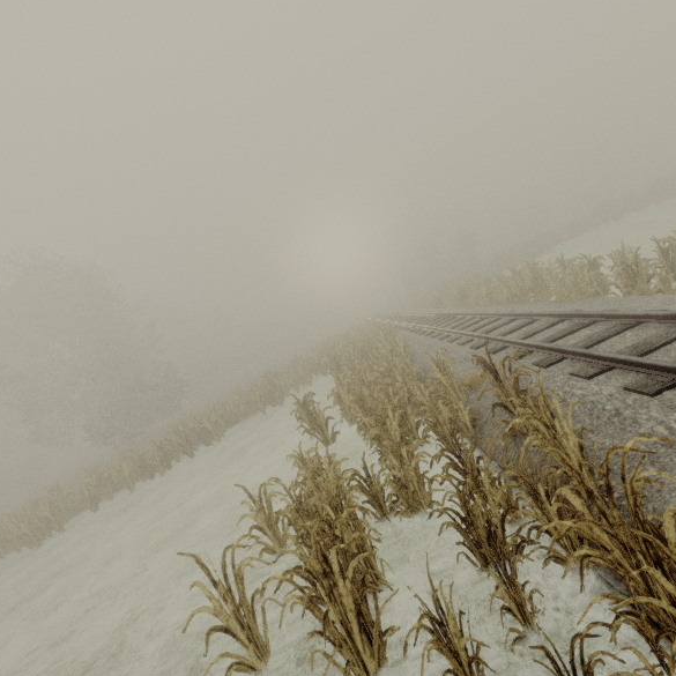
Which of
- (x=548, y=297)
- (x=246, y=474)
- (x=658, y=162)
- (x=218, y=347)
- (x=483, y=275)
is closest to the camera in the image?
(x=246, y=474)

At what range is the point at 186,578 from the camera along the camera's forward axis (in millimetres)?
7797

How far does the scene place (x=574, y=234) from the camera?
34.1 m

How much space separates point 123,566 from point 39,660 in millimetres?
2658

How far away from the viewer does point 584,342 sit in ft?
24.4

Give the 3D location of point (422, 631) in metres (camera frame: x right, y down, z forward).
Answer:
(0.99, 3.44, 4.27)

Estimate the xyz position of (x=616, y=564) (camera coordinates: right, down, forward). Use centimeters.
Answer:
(189, 154, 250)

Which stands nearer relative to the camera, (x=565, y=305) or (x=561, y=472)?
(x=561, y=472)

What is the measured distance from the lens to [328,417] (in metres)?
10.9

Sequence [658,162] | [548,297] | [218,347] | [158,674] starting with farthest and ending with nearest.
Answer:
[658,162] → [218,347] → [548,297] → [158,674]

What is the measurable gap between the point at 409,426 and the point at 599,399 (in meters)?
3.73

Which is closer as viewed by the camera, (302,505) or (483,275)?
(302,505)

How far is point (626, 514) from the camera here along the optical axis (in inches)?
142

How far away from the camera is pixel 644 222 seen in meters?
27.9

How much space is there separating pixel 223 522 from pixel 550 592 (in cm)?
813

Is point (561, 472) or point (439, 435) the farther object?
point (439, 435)

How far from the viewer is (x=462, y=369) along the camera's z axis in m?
10.2

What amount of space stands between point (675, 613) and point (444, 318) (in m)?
17.6
